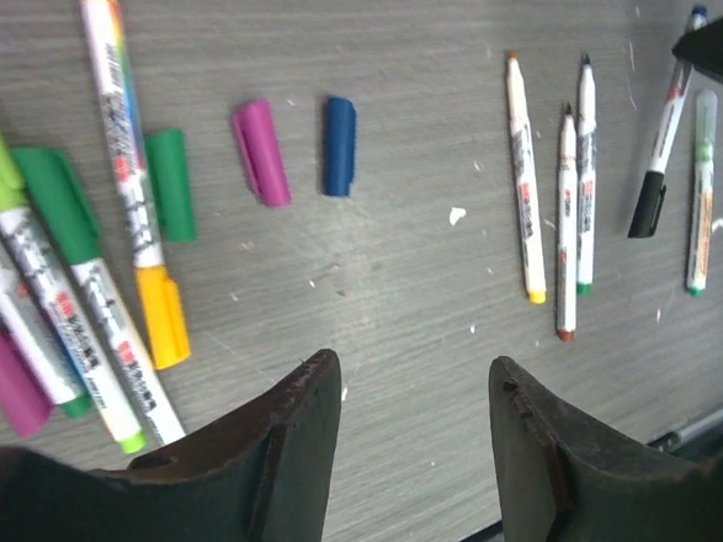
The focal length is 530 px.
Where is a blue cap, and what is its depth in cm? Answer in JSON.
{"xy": [339, 132], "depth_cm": 22.6}
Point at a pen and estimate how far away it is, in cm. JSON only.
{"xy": [650, 196], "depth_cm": 31.9}
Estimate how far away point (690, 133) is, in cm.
35.2
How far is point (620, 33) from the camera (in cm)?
30.5
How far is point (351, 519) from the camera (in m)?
0.28
